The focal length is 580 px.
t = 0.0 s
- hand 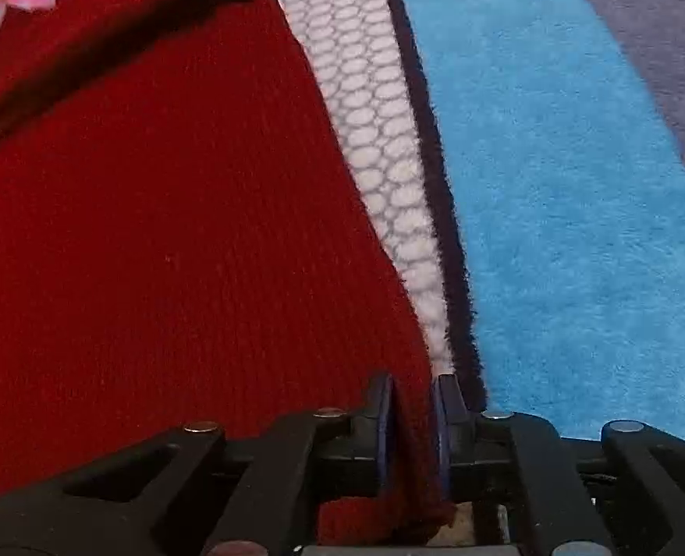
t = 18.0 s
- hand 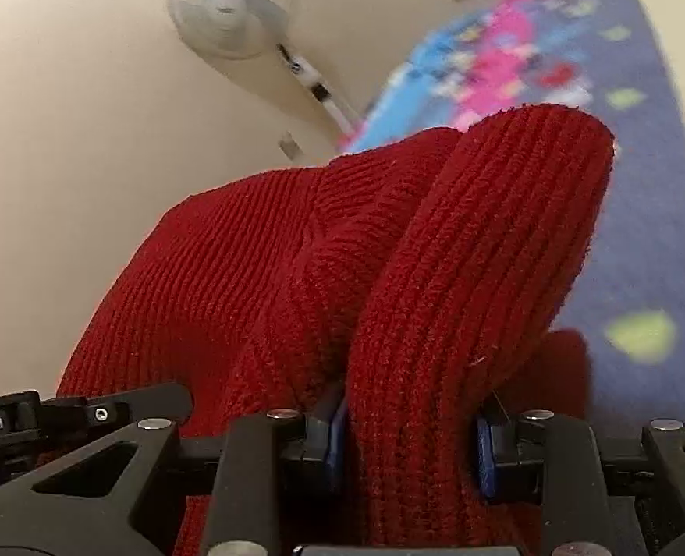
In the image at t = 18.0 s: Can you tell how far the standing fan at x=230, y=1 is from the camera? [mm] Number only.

1762

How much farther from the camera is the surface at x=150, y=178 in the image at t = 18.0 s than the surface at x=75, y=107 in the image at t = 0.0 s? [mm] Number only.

1310

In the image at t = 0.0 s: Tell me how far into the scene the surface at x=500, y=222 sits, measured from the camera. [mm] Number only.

230

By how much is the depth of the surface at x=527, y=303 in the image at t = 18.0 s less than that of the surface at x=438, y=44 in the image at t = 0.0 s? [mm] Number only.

188

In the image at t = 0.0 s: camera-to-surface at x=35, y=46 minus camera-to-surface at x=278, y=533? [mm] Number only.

362

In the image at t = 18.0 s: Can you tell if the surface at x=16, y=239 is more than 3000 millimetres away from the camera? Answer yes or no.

no

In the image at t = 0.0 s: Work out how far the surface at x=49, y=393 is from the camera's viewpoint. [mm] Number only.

235

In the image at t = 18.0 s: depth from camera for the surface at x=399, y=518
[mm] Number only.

98

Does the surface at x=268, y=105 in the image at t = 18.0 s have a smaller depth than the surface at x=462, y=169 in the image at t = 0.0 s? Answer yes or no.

no

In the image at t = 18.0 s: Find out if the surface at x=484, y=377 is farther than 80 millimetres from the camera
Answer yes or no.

yes

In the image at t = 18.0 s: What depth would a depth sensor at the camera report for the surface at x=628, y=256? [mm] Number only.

369

